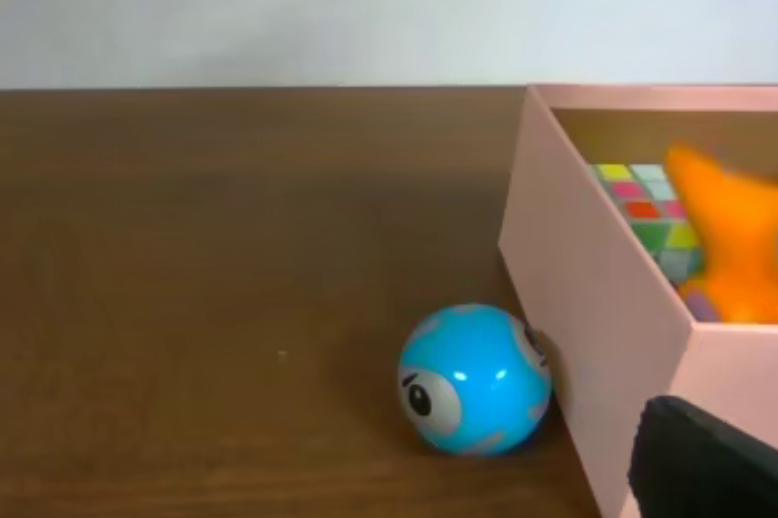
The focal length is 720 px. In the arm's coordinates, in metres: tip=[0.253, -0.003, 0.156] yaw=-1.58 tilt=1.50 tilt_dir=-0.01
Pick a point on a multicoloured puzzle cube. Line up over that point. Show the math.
Multicoloured puzzle cube: pixel (639, 190)
Where the gripper would land: below the picture
Gap right in the picture ≈ 0.176 m
Gap up in the picture ≈ 0.253 m
Picture right, in the arm's axes = (cos(yaw), sin(yaw)) = (cos(-1.58), sin(-1.58)) = (-0.009, -1.000)
Picture up, in the arm's axes = (-sin(yaw), cos(yaw)) = (1.000, -0.009)
Move = gap right × picture right + gap up × picture up = 0.176 × (-0.009, -1.000) + 0.253 × (1.000, -0.009) = (0.251, -0.178) m
Target = tip + move = (0.253, -0.003) + (0.251, -0.178) = (0.504, -0.181) m
Distance to move = √(0.251² + (-0.178)²) = 0.308 m
Lined up before the move (within 0.02 m)? 0.308 ≥ 0.02, so no
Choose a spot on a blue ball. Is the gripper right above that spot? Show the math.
Blue ball: pixel (476, 381)
Where the gripper would land: below the picture
Gap right in the picture ≈ 0.068 m
Gap up in the picture ≈ 0.129 m
Picture right, in the arm's axes = (cos(yaw), sin(yaw)) = (cos(-1.58), sin(-1.58)) = (-0.009, -1.000)
Picture up, in the arm's axes = (-sin(yaw), cos(yaw)) = (1.000, -0.009)
Move = gap right × picture right + gap up × picture up = 0.068 × (-0.009, -1.000) + 0.129 × (1.000, -0.009) = (0.128, -0.069) m
Target = tip + move = (0.253, -0.003) + (0.128, -0.069) = (0.381, -0.072) m
Distance to move = √(0.128² + (-0.069)²) = 0.145 m
Lined up (within 0.02 m)? 0.145 ≥ 0.02, so no
